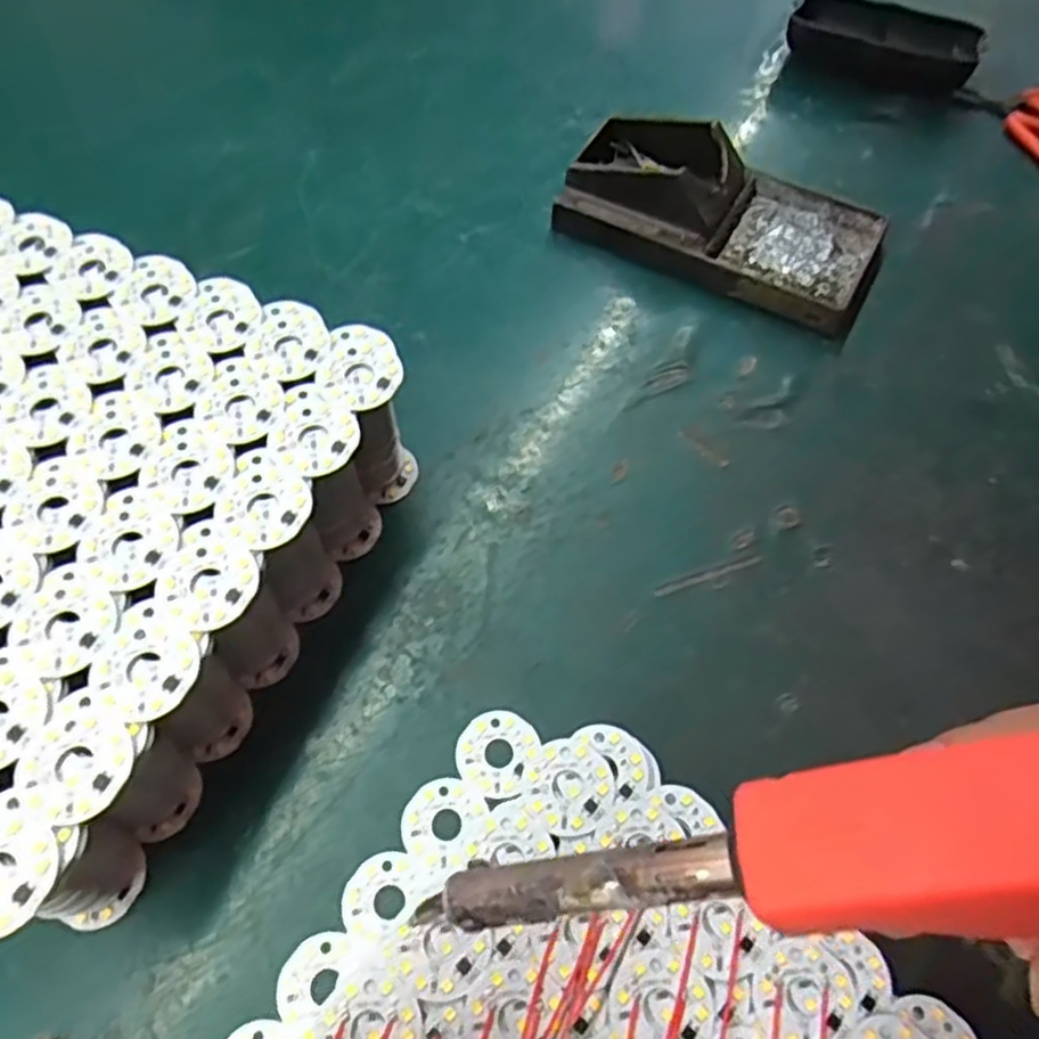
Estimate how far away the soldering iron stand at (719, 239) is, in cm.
40.2
